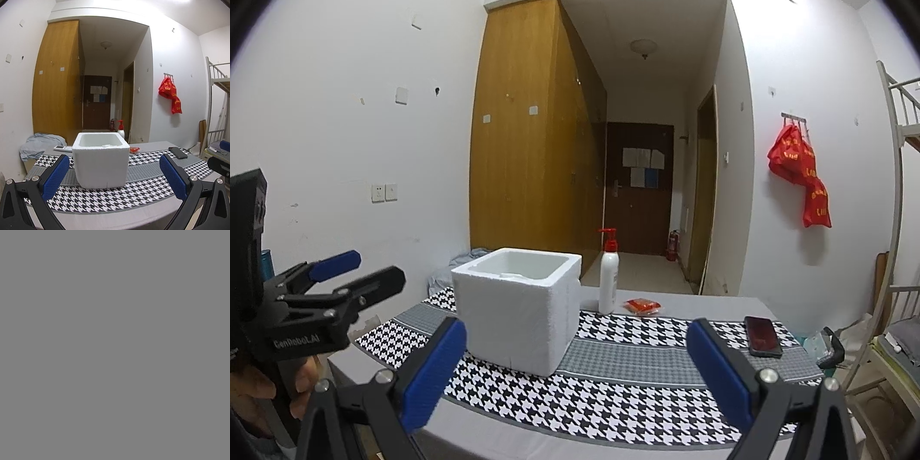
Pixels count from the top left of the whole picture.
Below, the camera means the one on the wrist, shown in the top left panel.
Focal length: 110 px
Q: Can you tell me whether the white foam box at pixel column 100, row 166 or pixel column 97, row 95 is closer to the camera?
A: The white foam box at pixel column 100, row 166.
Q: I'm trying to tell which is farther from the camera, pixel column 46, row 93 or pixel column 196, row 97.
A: Pixel column 196, row 97.
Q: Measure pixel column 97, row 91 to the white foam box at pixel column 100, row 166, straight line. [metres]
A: Roughly 3.90 metres.
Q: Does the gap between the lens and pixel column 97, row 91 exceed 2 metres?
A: Yes.
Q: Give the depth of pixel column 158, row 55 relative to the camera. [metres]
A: Roughly 1.53 metres.
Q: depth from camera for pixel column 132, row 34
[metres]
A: Roughly 1.88 metres.
